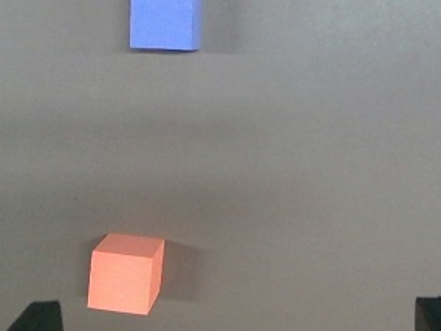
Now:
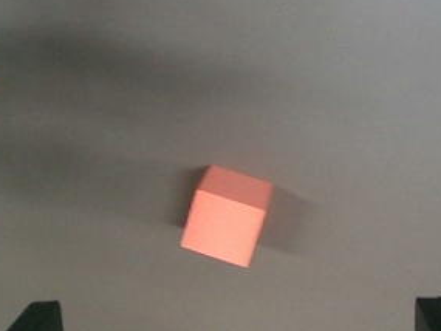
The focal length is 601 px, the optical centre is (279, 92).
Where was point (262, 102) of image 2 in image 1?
[143, 169]
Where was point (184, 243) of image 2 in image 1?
[90, 303]
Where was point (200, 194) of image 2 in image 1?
[97, 255]
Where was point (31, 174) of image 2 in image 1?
out of view
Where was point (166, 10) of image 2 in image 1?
[49, 106]
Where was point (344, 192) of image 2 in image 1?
[228, 235]
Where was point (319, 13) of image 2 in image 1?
[174, 85]
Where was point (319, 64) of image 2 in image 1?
[183, 127]
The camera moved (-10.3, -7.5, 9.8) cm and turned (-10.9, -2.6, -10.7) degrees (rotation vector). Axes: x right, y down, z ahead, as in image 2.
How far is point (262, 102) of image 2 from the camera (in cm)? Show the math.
Match in image 1: (143, 169)
Lens distortion: small
Corrected for the turn = (143, 169) rotated by (10.9, 2.6, 10.7) degrees = (170, 31)
Parallax in x = 170 − 262 = -92 px
Pixels from centre = 170 − 279 = -109 px
Depth = (focal length × move right − pixels from centre × move ahead) / parallax = (601 × (-10.3) − (-109) × 9.8) / (-92) = (-6190.3 − (-1068.2)) / (-92) = -5122.1 / (-92) = 55.7 cm
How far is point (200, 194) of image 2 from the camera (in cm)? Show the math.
Match in image 1: (97, 255)
Lens distortion: small
Corrected for the turn = (97, 255) rotated by (10.9, 2.6, 10.7) degrees = (115, 104)
Parallax in y = 104 − 194 = -90 px
Pixels from centre = 104 − 92 = 12 px
Depth = (focal length × move down − pixels from centre × move ahead) / parallax = (601 × (-7.5) − 12 × 9.8) / (-90) = (-4507.5 − 117.6) / (-90) = -4625.1 / (-90) = 51.4 cm
